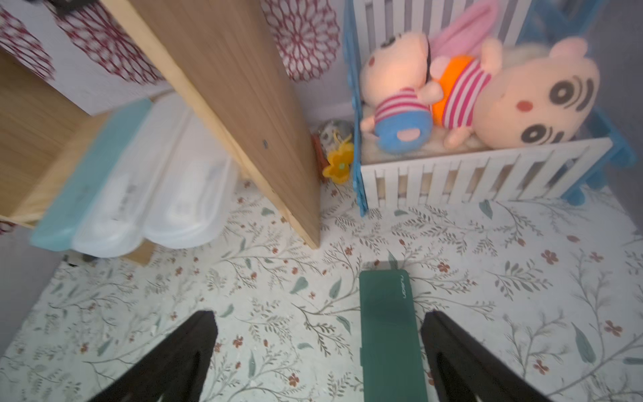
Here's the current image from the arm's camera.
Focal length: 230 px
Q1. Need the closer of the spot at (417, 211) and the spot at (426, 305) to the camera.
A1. the spot at (426, 305)

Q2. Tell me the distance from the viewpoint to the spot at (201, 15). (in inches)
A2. 6.5 inches

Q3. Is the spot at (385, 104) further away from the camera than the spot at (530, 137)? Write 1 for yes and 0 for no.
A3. 1

